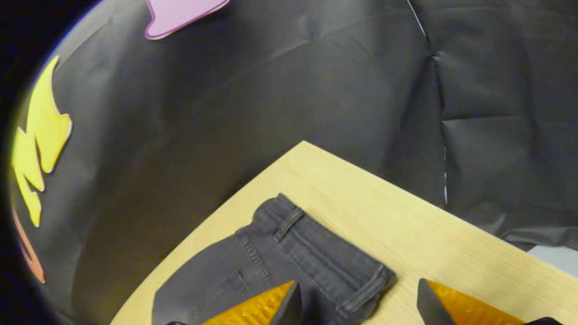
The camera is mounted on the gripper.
Point (x=344, y=35) sits 42.6 centimetres from the camera.
Point (x=379, y=165) has a depth from the camera of 57.3 centimetres.
The real-world distance between point (x=166, y=231) and point (x=379, y=165) is approximately 52.8 centimetres.
From the look of it, point (x=514, y=220) is 56.8 centimetres from the camera.
